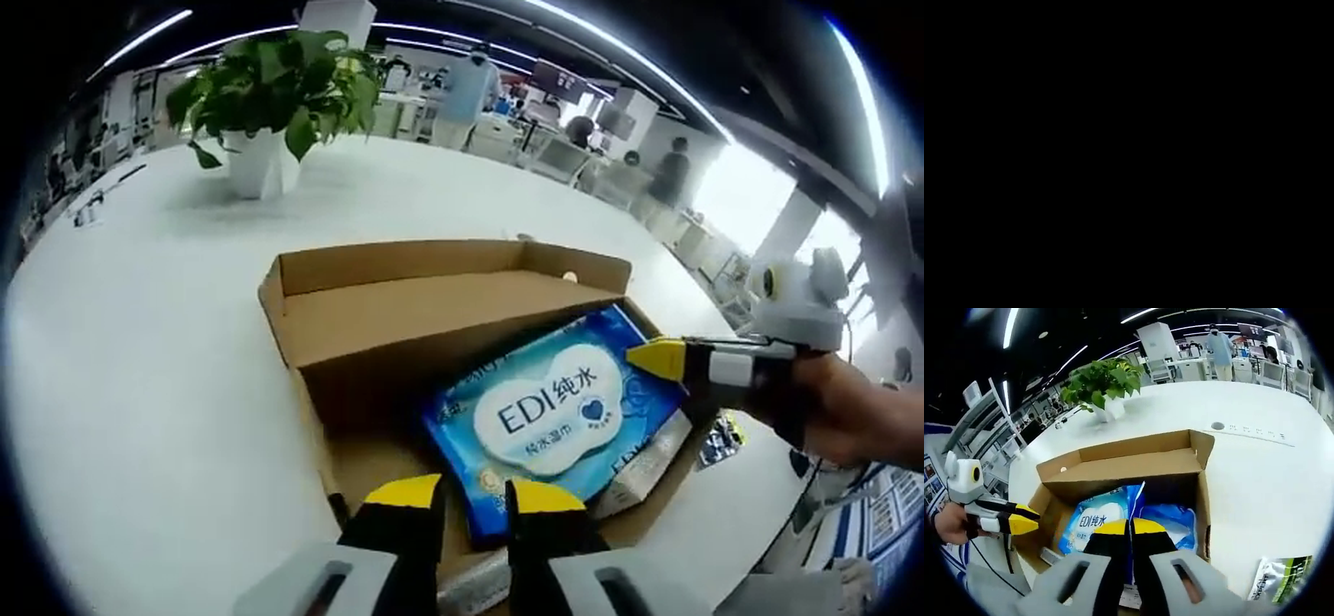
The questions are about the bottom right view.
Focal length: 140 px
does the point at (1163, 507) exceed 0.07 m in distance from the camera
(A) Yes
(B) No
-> A
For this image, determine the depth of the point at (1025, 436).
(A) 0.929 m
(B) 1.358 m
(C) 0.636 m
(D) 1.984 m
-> D
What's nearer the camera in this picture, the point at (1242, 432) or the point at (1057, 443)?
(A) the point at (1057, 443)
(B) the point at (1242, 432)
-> B
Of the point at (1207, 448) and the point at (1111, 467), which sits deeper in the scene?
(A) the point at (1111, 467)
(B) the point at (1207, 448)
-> A
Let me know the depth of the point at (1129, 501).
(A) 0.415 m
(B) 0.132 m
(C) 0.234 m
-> B
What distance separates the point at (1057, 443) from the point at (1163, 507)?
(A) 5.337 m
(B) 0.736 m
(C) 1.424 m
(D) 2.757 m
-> B
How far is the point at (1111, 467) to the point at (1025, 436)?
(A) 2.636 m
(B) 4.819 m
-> A
